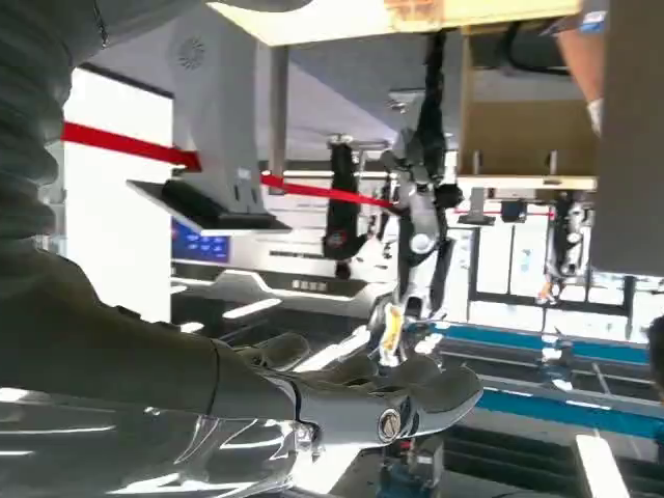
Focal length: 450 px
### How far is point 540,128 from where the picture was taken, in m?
It's 2.651 meters away.

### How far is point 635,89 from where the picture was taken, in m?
It's 0.232 meters away.

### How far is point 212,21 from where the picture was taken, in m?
It's 1.347 meters away.

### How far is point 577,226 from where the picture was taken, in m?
It's 3.752 meters away.

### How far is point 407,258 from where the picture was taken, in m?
It's 1.882 meters away.

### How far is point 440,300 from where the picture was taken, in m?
It's 1.966 meters away.

